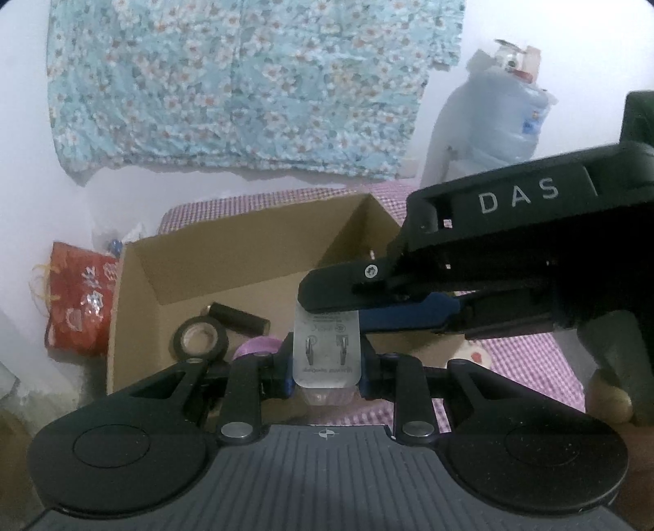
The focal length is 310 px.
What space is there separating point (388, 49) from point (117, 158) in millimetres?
907

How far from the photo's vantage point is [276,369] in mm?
102

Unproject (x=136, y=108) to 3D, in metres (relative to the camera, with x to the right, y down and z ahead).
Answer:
(-0.554, -0.457, 0.669)

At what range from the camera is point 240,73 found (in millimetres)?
710

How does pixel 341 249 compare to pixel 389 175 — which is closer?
pixel 341 249

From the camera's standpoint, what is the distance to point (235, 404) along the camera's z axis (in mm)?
72

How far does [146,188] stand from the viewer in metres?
0.86

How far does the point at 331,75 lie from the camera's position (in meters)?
0.78

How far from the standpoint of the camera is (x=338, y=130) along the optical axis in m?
0.92

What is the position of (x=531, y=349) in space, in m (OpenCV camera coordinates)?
(0.273, 0.112, 0.338)

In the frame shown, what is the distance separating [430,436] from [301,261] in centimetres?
35.7

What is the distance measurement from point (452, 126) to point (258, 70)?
72.3 centimetres

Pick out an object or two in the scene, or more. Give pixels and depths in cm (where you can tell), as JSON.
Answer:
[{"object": "red bag", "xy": [78, 298], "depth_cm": 53.2}, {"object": "floral cloth", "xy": [245, 81], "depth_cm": 73.2}, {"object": "white charger plug", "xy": [327, 347], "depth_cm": 12.0}, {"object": "open cardboard box", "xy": [134, 311], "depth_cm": 26.0}, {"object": "water bottle", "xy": [490, 122]}]

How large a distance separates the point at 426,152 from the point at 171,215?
0.93m

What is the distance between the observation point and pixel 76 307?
20.30 inches

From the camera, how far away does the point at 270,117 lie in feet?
2.73

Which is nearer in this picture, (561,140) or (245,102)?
(245,102)

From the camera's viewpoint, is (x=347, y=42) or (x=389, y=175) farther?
(x=389, y=175)
